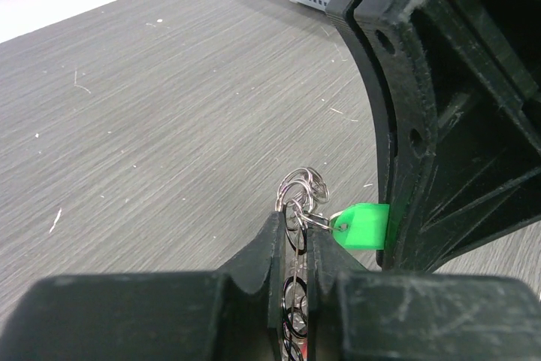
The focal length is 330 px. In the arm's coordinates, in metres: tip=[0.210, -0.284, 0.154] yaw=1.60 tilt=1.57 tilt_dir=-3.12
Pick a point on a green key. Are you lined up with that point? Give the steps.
Green key: pixel (362, 226)
Going straight down, the gripper lands at: (288, 317)
Offset right in the picture ≈ 0.027 m
Offset up in the picture ≈ -0.012 m (measured parallel to the ground, though from here the point appears above the landing spot)
Picture right, in the arm's axes = (cos(yaw), sin(yaw)) = (cos(1.60), sin(1.60)) = (-0.029, 1.000)
Picture up, in the arm's axes = (-sin(yaw), cos(yaw)) = (-1.000, -0.029)
Move = offset right · picture right + offset up · picture up = 0.027 · (-0.029, 1.000) + (-0.012) · (-1.000, -0.029) = (0.011, 0.027) m
New position = tip + move = (0.210, -0.284) + (0.011, 0.027) = (0.221, -0.257) m
Distance to move = √(0.011² + 0.027²) = 0.029 m
Lined up (within 0.02 m)? 0.029 ≥ 0.02, so no
